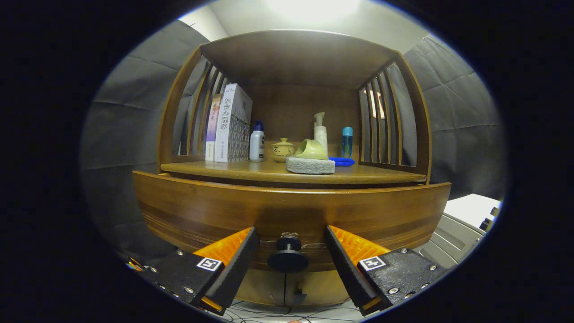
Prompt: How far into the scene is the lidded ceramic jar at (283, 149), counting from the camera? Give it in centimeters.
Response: 42.0 cm

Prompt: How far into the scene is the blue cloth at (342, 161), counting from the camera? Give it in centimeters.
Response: 39.0 cm

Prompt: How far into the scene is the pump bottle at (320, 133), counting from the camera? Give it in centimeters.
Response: 45.2 cm

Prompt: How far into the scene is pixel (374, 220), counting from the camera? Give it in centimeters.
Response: 14.4 cm

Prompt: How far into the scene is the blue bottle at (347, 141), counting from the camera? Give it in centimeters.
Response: 44.2 cm

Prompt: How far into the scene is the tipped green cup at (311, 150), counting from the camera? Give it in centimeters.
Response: 22.3 cm

